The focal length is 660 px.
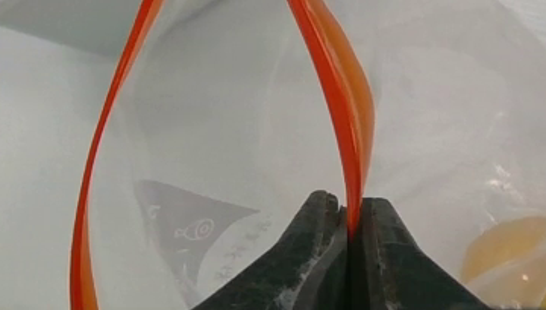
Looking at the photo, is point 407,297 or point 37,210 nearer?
point 407,297

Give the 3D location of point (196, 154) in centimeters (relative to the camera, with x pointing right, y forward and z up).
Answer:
(-5.0, 45.5, 0.1)

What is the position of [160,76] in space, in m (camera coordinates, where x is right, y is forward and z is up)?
(-0.079, 0.482, 0.056)

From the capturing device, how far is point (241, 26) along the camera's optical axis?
0.479m

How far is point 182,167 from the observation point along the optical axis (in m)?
0.453

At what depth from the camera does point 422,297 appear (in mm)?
88

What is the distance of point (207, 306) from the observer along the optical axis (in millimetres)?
90

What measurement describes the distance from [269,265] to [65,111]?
49.4cm

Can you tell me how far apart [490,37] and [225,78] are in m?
0.189

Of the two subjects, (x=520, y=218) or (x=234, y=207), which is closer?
(x=520, y=218)

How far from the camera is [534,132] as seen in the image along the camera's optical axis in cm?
34.5

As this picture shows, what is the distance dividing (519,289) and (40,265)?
14.87 inches

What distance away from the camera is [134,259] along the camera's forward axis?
44.5cm

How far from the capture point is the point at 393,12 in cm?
40.3

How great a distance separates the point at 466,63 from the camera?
14.68 inches

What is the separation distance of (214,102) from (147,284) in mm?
129

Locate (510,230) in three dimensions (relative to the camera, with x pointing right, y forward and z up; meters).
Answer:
(0.127, 0.338, -0.040)

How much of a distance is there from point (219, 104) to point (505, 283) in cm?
23.0

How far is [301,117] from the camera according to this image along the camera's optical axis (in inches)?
16.89

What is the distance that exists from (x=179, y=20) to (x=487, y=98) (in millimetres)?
242

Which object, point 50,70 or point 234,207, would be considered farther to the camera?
point 50,70

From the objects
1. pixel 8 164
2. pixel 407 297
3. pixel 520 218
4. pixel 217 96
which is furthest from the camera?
pixel 8 164

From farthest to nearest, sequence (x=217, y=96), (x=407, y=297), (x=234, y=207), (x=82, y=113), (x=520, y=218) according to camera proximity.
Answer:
(x=82, y=113) → (x=217, y=96) → (x=234, y=207) → (x=520, y=218) → (x=407, y=297)
